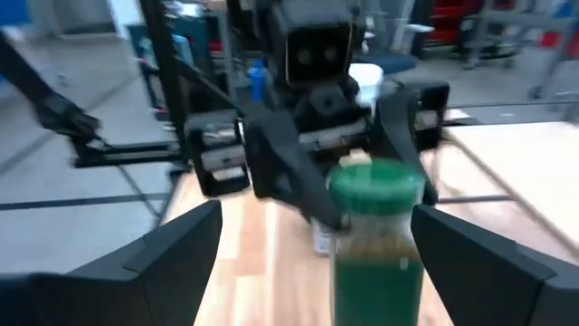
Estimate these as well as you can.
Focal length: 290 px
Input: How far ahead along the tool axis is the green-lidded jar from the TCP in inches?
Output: 0.9 in
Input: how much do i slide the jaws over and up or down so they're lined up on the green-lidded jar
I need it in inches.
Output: 1.1 in to the right and 0.0 in up
